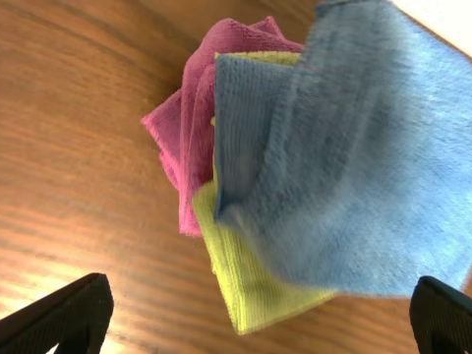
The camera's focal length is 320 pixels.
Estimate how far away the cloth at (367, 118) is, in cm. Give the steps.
Real size ≈ 13.5 cm
Endpoints: (287, 282), (414, 23)
Size in pixels = √((414 − 287)² + (282 − 23)²) = 288 px
Distance from the camera = focal length × real size / size in pixels = 320 × 13.5 / 288 = 15.0 cm
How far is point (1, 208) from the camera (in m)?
0.203
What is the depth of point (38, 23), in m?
0.207
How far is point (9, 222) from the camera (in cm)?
20.4
